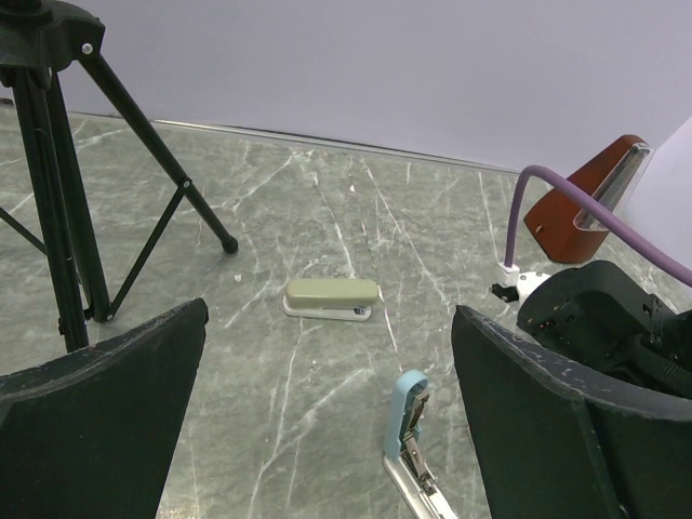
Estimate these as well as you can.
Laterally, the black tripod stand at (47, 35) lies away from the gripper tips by six inches to the left.
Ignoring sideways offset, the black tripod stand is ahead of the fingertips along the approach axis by five inches.
